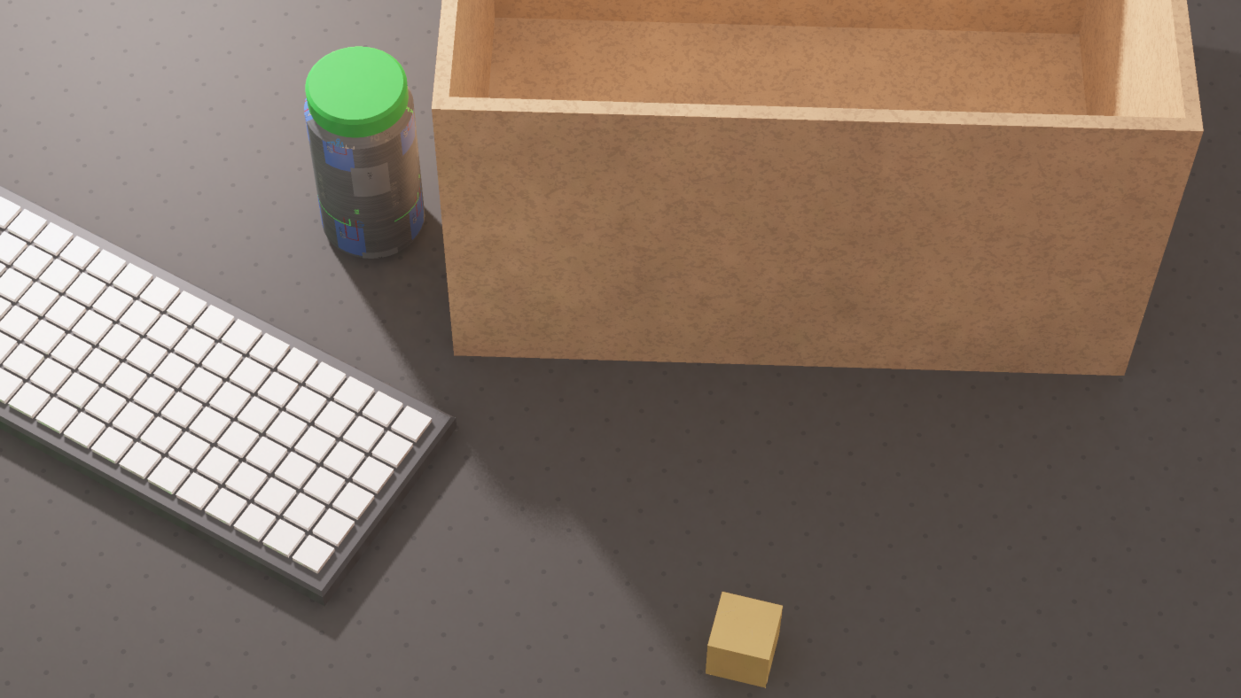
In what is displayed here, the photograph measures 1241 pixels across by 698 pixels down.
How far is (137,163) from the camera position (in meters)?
1.467

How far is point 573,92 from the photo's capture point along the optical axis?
149.6 centimetres

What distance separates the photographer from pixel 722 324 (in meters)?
1.357

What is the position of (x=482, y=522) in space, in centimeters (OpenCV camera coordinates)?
(-7.5, 9.4, 133.2)

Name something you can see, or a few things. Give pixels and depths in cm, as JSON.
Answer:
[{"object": "cube", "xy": [744, 639], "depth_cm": 125.7}]

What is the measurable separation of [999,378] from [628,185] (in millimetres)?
267

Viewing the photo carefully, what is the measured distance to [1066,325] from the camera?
1347 mm

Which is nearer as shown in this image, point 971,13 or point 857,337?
point 857,337

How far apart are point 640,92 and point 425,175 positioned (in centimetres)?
14.3

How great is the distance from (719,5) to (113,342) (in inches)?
16.81

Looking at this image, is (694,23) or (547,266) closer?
(547,266)

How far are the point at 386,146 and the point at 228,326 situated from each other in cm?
14.2

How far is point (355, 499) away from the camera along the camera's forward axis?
132.0cm

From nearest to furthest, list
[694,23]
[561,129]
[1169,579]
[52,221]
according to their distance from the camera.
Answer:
1. [561,129]
2. [1169,579]
3. [52,221]
4. [694,23]

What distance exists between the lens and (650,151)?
1232 mm

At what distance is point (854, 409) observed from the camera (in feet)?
4.506

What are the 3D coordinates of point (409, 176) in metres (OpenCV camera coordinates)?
(-0.119, -0.097, 1.382)

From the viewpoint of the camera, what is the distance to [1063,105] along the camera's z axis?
1.493 metres
